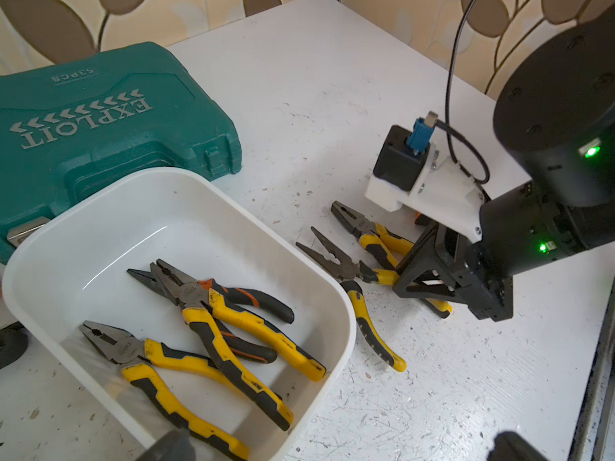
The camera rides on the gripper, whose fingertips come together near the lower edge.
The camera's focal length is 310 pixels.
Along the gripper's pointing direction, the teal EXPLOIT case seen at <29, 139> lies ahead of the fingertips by 0.245m.
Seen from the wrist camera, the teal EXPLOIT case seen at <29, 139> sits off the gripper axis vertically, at 0.059m up.
